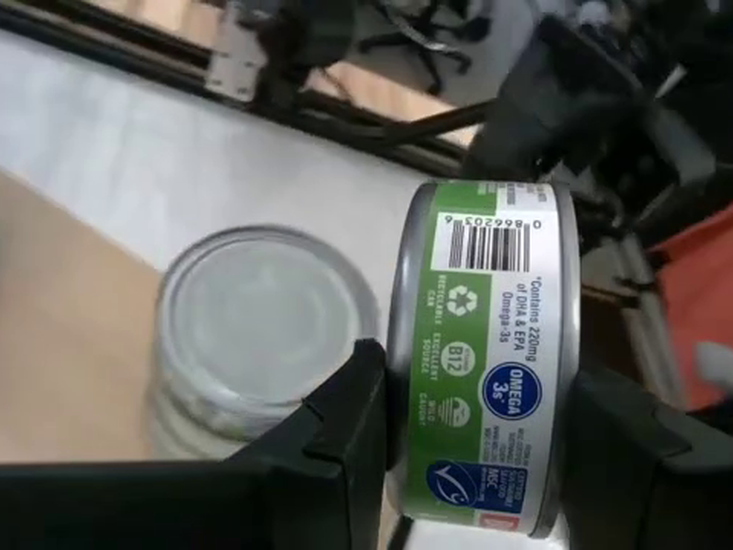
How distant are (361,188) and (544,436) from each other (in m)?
0.593

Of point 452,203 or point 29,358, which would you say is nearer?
point 452,203

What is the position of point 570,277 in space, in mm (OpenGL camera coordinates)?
(37, 0, -86)

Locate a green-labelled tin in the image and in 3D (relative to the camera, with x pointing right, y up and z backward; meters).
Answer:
(495,352), at (0.022, -0.013, -0.084)

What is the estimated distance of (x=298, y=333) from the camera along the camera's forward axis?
0.210m

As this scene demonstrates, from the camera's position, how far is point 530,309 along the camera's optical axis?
8.5 centimetres

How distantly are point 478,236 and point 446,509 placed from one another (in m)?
0.053

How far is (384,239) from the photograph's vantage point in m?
0.630

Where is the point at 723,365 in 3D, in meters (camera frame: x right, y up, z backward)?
(0.858, -0.219, -1.102)

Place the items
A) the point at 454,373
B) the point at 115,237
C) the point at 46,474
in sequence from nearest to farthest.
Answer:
1. the point at 46,474
2. the point at 454,373
3. the point at 115,237

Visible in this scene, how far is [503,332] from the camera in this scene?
0.276 ft

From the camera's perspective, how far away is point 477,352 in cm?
8.4

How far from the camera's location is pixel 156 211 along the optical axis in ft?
1.696

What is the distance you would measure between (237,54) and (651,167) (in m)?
0.546

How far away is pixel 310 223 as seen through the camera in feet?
1.945

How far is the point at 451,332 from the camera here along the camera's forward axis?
8.6 centimetres

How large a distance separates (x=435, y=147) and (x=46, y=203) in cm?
54.2

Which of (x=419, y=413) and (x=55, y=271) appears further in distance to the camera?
(x=55, y=271)
